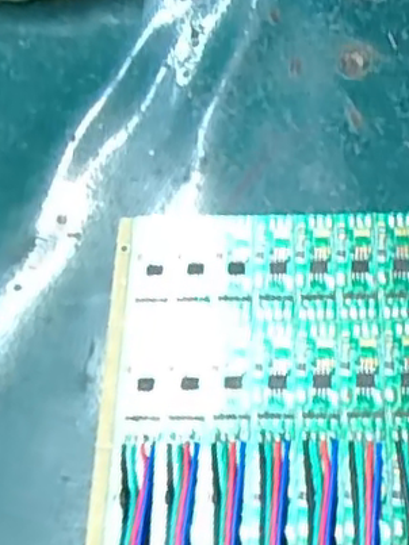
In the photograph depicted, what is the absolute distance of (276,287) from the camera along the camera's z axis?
23.4 cm

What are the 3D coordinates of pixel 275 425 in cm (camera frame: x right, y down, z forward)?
(1.9, 4.0, 22.2)

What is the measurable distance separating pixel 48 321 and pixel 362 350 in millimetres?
90

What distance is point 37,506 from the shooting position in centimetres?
22.7

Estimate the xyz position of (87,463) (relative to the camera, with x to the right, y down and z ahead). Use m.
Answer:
(-0.030, 0.049, 0.228)

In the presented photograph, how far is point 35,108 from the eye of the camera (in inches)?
10.48

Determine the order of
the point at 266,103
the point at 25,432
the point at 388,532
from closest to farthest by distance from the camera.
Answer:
the point at 388,532 < the point at 25,432 < the point at 266,103

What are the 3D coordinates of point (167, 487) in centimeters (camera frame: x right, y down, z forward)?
(-0.9, 5.5, 22.2)

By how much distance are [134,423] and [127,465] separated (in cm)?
1.0

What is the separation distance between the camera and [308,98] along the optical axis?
254mm

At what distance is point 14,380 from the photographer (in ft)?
0.78

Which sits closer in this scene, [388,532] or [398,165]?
[388,532]

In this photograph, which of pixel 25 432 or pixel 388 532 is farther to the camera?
pixel 25 432

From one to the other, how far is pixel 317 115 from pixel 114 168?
6.7 centimetres

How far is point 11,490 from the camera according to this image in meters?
0.23

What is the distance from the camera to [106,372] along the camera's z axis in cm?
23.4

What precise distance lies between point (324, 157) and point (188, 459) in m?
0.10

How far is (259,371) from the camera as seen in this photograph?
227mm

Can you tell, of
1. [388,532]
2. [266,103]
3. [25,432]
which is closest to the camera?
[388,532]

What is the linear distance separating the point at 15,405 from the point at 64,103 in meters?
0.10

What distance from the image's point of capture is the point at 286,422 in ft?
0.73
